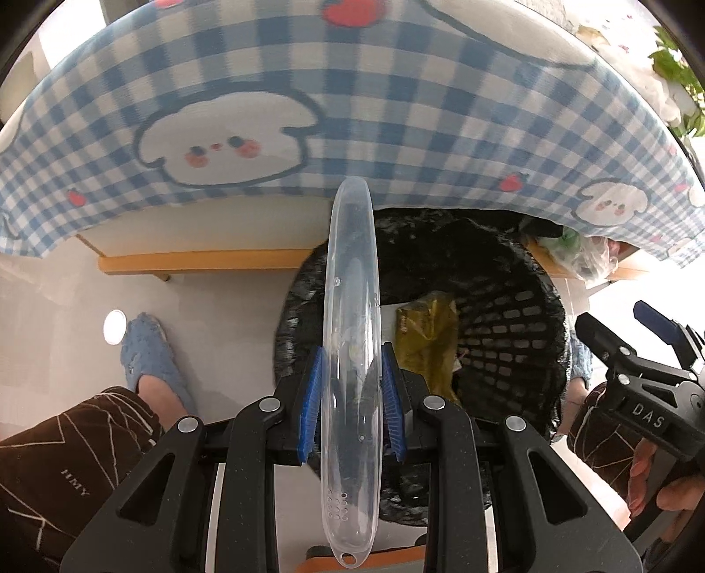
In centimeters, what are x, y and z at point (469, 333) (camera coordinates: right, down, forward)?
(17.1, 6.4, 35.9)

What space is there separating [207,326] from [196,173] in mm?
373

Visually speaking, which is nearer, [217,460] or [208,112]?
[217,460]

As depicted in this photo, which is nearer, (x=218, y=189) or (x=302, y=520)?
(x=218, y=189)

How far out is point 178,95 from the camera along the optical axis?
0.09 meters

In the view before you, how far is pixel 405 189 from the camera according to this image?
174 millimetres

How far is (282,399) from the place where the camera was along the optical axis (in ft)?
0.26

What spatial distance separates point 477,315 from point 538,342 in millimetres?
102

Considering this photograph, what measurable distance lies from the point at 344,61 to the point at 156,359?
48.5cm

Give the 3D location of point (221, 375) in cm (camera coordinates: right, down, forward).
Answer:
(-22.8, 15.2, 42.6)

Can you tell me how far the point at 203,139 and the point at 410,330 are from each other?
32.2 centimetres

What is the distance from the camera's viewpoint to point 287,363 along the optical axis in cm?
19.0

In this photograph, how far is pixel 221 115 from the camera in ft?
0.36

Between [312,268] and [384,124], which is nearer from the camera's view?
[384,124]

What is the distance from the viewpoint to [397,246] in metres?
0.26

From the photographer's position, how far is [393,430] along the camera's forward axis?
0.08 meters

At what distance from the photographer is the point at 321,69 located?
9.3cm

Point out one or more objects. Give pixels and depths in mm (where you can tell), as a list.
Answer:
- blue checked cloth (352, 110): 116 mm
- black bin (507, 317): 283 mm
- carton (428, 335): 349 mm
- clear plastic lid (350, 352)
